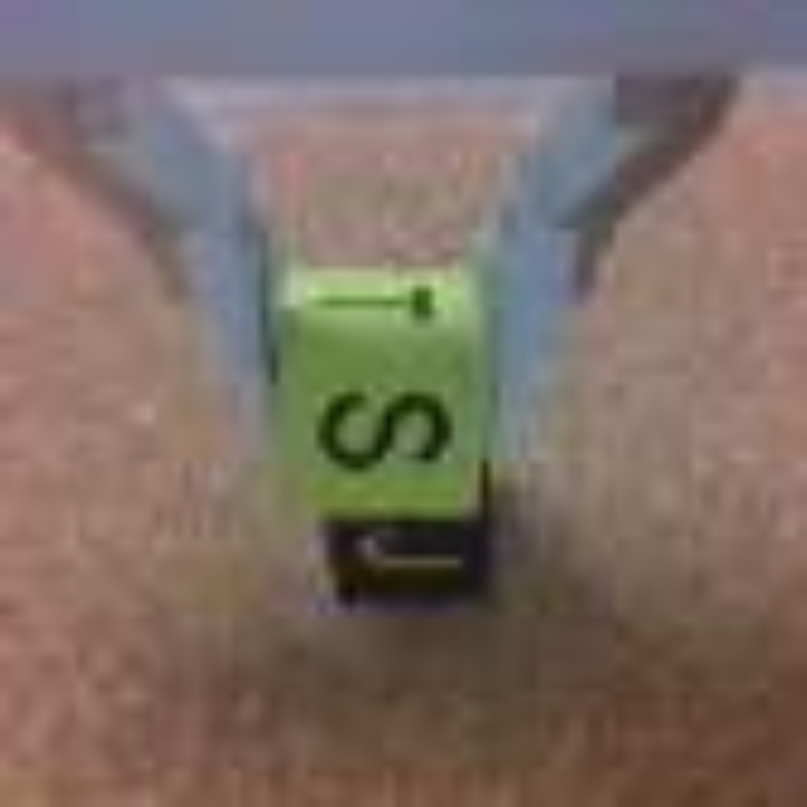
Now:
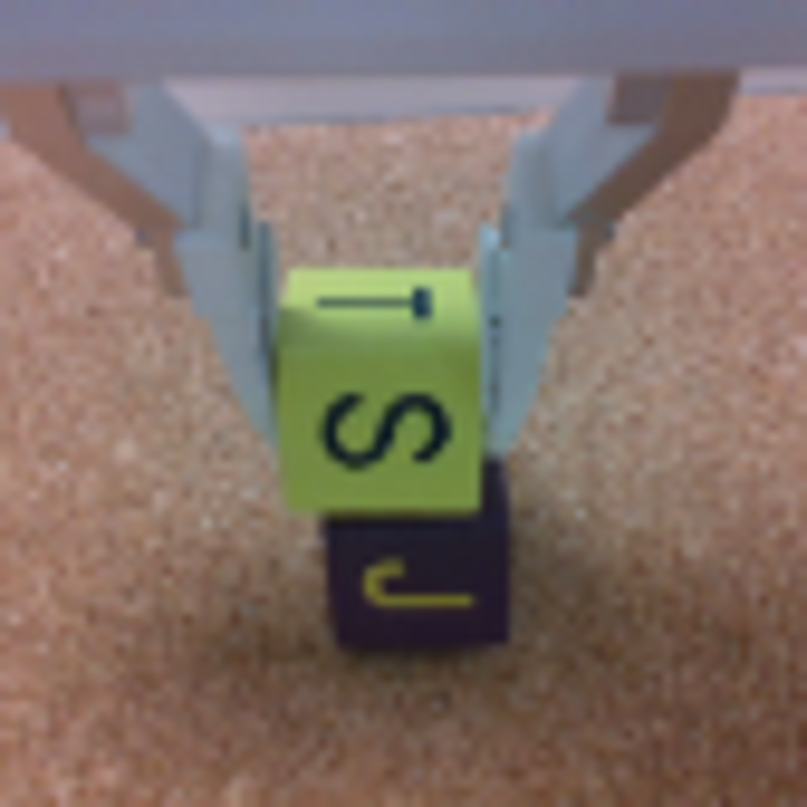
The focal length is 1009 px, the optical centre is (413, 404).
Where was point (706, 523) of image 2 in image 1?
[674, 484]
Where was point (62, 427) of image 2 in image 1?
[84, 393]
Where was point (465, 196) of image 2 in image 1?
[461, 189]
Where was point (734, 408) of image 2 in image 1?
[705, 383]
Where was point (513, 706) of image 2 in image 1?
[496, 640]
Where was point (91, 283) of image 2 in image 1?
[110, 263]
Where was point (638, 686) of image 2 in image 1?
[609, 624]
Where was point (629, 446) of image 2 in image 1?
[607, 416]
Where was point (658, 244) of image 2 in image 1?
[639, 235]
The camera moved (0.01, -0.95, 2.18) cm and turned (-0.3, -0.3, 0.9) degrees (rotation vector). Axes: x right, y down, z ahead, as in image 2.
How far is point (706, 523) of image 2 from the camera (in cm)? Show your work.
In image 1: (674, 484)
Lens distortion: small
With the camera's turn undone = (674, 484) rotated by (0.3, 0.3, -0.9) degrees = (681, 475)
Disparity in y = 475 − 523 = -48 px
Pixels from centre = 475 − 404 = 71 px
Depth = (focal length × move down − pixels from centre × move ahead) ÷ disparity = (1009 × (-0.95) − 71 × 2.18) ÷ (-48) = (-958.55 − 154.78) ÷ (-48) = -1113.33 ÷ (-48) = 23.2 cm
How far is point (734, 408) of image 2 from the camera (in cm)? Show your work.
In image 1: (705, 383)
Lens distortion: small
With the camera's turn undone = (705, 383) rotated by (0.3, 0.3, -0.9) degrees = (710, 373)
Disparity in y = 373 − 408 = -35 px
Pixels from centre = 373 − 404 = -31 px
Depth = (focal length × move down − pixels from centre × move ahead) ÷ disparity = (1009 × (-0.95) − (-31) × 2.18) ÷ (-35) = (-958.55 − (-67.58)) ÷ (-35) = -890.97 ÷ (-35) = 25.5 cm
